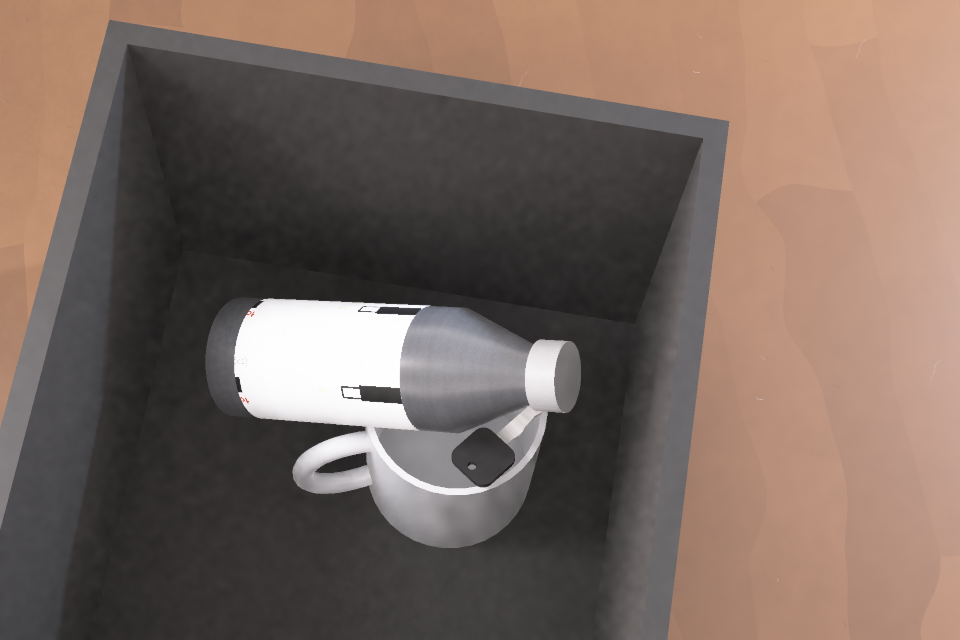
The camera sees the key @ (490,450) at a depth of 796 millimetres.
The z-distance from the camera to the spot at (140,416) is 895 millimetres.
The distance between the lens and the bottle @ (381,365) is 748 millimetres.
The depth of the spot at (401,130) is 769 millimetres.
The spot at (631,99) is at a depth of 986 millimetres.
From the viewpoint of this photo, the spot at (430,531) is 861 millimetres away.
In camera coordinates, the spot at (855,97) has a depth of 993 millimetres.
